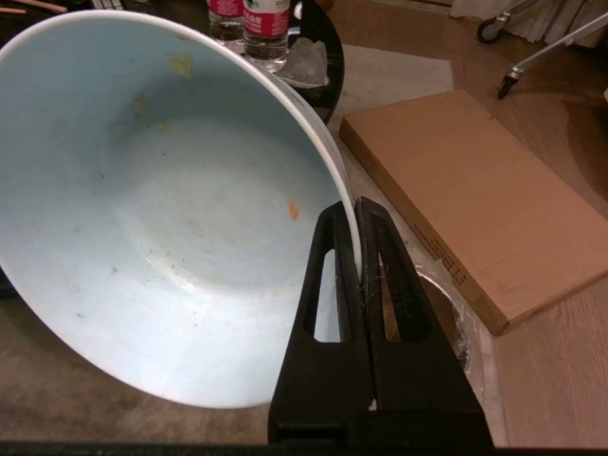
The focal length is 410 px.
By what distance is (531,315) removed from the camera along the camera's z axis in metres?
0.86

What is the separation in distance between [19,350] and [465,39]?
5.799ft

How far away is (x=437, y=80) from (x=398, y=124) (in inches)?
16.26

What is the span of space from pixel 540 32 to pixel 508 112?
22.52 inches

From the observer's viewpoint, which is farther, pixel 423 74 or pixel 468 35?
pixel 468 35

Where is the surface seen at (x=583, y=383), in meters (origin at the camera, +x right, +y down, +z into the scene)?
(0.583, 0.325, 0.816)

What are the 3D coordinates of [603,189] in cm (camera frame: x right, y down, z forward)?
(89.7, -11.7, 117.2)

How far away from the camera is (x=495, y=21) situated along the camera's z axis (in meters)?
1.54

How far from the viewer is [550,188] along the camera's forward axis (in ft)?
3.42

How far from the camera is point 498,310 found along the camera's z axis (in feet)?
2.71

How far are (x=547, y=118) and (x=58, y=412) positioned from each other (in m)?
1.58

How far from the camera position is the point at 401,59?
4.813 ft

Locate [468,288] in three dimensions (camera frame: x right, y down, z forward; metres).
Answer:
(0.363, 0.134, 0.881)

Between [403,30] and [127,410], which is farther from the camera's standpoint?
[403,30]

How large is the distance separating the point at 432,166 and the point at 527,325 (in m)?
0.45

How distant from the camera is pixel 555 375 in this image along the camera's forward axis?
0.82 m

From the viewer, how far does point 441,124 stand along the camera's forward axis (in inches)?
45.53

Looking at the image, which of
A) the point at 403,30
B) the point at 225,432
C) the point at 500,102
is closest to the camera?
the point at 225,432

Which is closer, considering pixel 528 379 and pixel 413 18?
pixel 528 379

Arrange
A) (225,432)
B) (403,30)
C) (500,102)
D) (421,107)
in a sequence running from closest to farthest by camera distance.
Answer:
(225,432)
(421,107)
(500,102)
(403,30)

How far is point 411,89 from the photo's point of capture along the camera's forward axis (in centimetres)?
135.9

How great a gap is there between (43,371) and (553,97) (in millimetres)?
1704

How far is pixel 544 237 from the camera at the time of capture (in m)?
0.94
